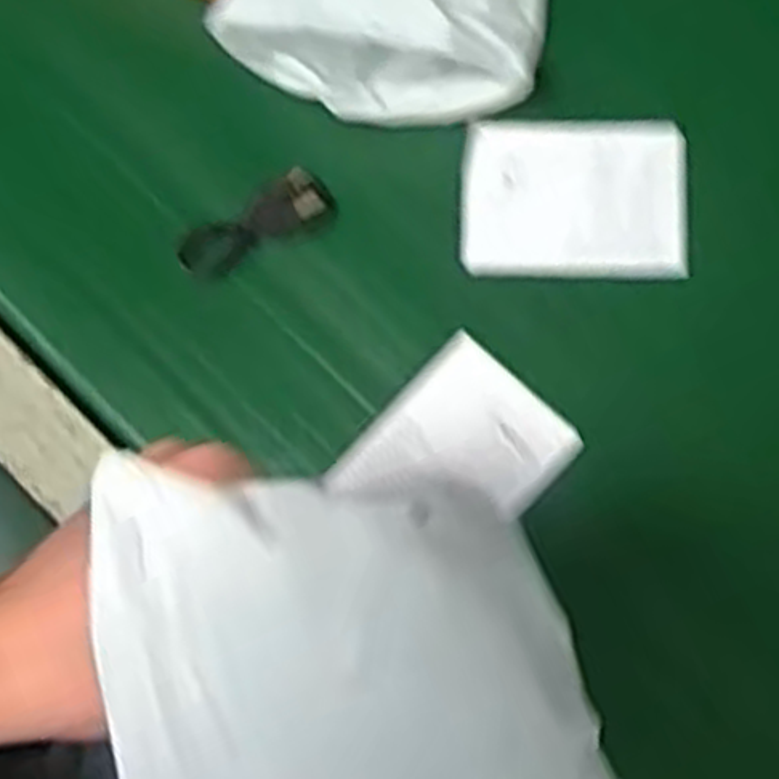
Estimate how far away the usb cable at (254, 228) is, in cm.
54.6
